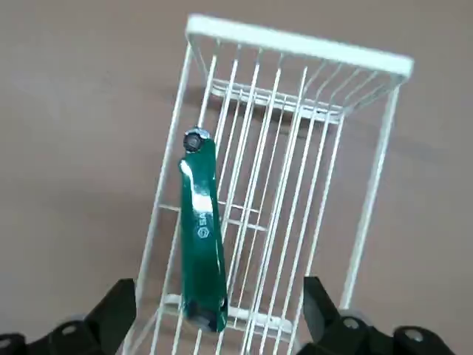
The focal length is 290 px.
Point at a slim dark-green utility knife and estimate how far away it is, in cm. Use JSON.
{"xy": [204, 284], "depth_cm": 22.1}
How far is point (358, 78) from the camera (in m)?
0.390
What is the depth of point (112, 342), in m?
0.114
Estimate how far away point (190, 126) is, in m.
0.394
